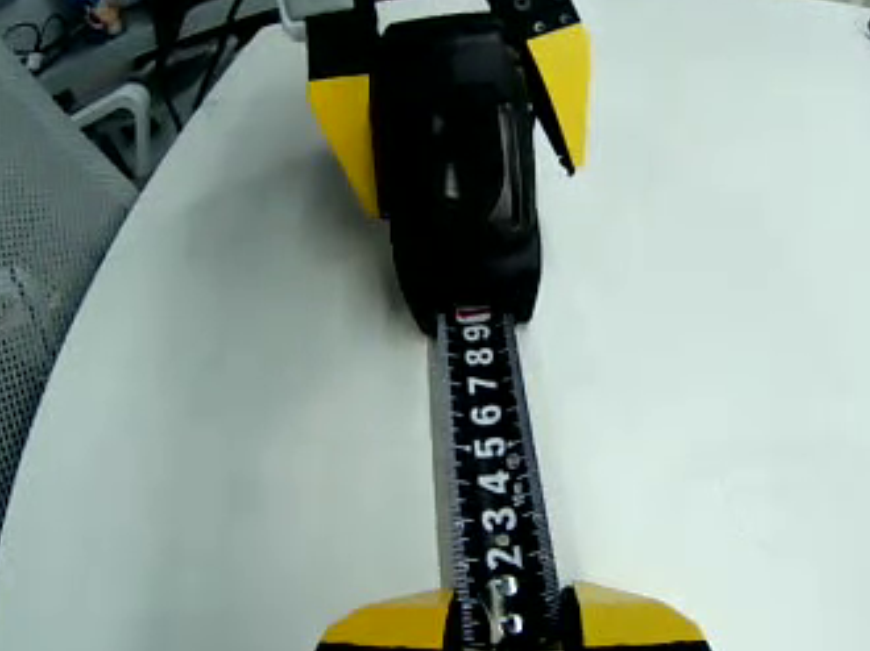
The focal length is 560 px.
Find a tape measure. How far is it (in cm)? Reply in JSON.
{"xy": [507, 589], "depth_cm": 11.7}
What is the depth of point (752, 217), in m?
0.211
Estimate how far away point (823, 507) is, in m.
0.132
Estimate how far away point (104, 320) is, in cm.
19.8
